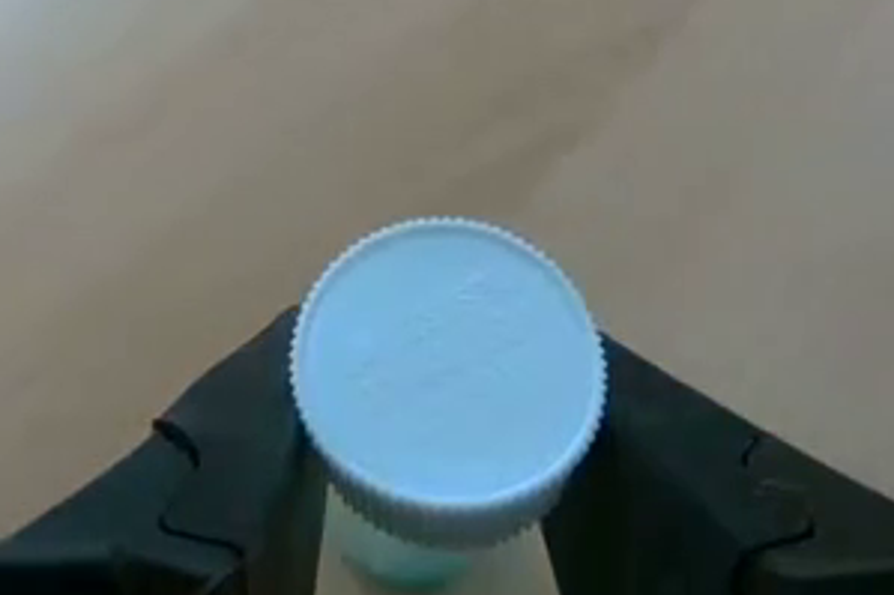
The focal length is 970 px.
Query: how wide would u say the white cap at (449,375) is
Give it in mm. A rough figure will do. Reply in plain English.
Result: The breadth of the white cap at (449,375) is about 26 mm.
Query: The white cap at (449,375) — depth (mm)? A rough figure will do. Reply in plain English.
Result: Along the camera's viewing axis, the white cap at (449,375) is 80 mm out.
